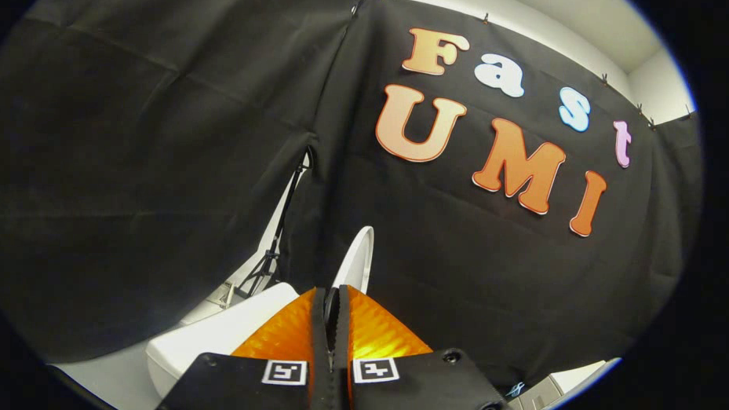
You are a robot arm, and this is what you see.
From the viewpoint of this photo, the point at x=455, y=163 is 111.6 cm away.
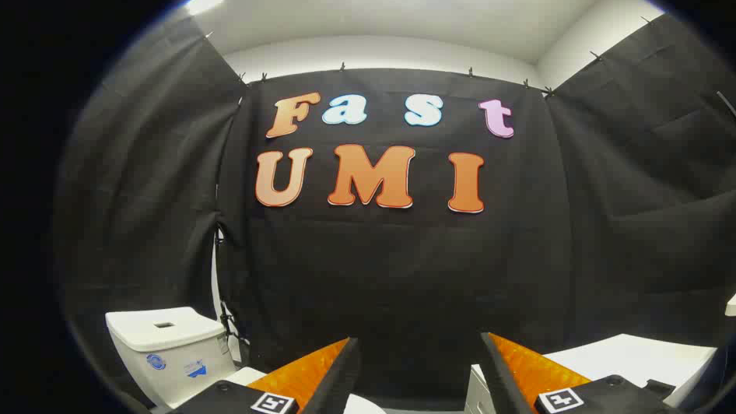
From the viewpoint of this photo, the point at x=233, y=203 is 152.1 cm away.
